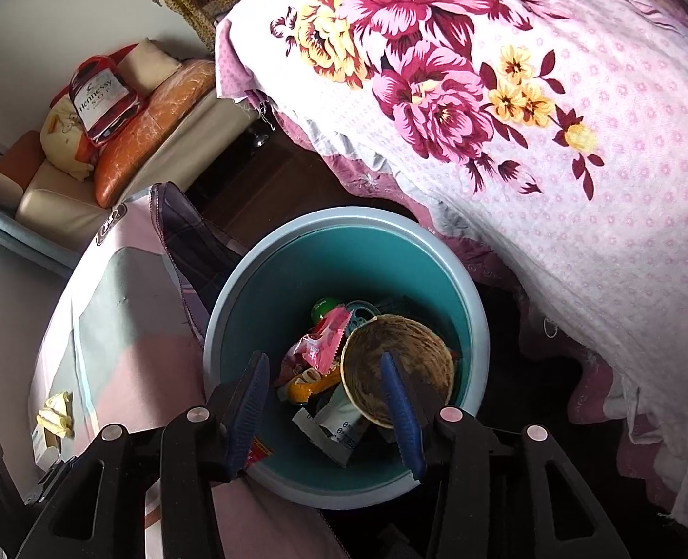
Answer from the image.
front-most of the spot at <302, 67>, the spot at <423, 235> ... The spot at <423, 235>.
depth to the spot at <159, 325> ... 252 millimeters.
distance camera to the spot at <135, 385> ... 201 millimeters.
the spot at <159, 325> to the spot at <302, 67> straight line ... 324 millimeters.
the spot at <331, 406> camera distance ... 248 millimeters.
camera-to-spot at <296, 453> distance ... 234 millimeters.
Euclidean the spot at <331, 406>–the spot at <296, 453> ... 56 millimeters.
